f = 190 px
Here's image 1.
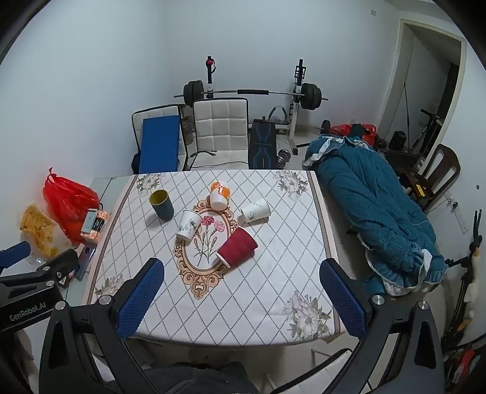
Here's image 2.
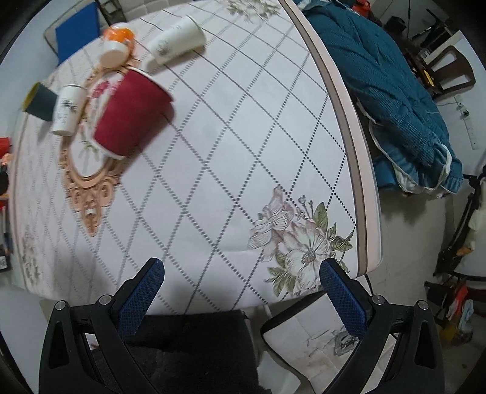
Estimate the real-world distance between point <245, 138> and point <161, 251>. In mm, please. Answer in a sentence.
From point <245, 138> to point <161, 251> it is 189 mm.
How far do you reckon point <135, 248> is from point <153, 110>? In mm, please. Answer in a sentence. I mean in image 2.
The segment joining point <135, 248> and point <153, 110> has a length of 187 mm.
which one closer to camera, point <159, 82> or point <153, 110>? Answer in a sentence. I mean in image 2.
Comparing point <159, 82> with point <153, 110>, the nearer to the camera is point <153, 110>.
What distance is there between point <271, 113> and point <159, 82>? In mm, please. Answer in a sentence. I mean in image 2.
The vector from point <271, 113> to point <159, 82> has a length of 192 mm.
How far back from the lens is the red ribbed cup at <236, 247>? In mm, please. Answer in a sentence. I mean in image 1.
The camera is separated from the red ribbed cup at <236, 247> by 530 mm.
